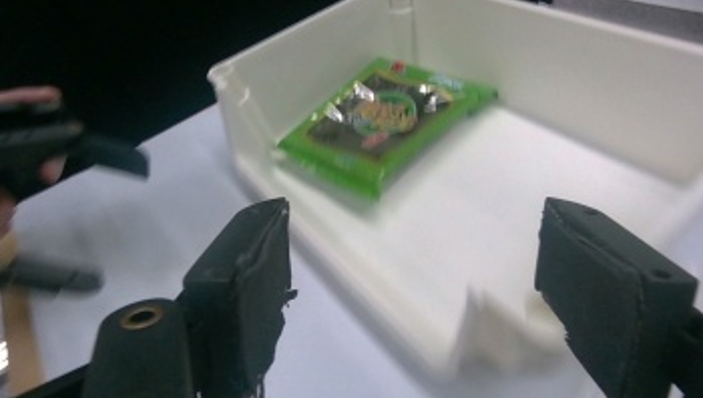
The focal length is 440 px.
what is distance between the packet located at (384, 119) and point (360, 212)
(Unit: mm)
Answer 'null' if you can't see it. 79 millimetres
